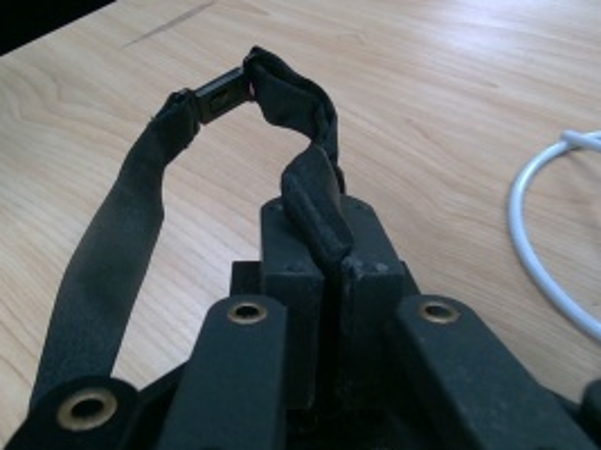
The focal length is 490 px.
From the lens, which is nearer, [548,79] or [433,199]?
[433,199]

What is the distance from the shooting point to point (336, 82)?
29.7 cm

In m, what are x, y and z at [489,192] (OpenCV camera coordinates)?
(0.087, -0.015, 0.231)

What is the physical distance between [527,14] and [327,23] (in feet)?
0.448

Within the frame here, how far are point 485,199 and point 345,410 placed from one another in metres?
0.166

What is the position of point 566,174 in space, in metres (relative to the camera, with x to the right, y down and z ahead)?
(0.125, -0.024, 0.236)

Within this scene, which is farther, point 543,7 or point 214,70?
point 543,7

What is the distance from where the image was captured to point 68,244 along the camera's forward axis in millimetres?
223

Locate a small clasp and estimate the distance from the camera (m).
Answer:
(214, 91), 0.141 m

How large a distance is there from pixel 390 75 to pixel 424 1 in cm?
10.3

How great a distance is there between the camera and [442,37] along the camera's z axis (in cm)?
32.4

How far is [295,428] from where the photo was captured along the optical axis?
91mm

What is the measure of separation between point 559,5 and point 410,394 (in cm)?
36.3

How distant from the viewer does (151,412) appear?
6.1 cm

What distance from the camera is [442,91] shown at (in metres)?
0.285

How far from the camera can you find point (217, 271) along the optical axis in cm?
20.8

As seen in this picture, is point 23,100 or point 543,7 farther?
point 543,7

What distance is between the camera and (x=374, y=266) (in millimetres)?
79
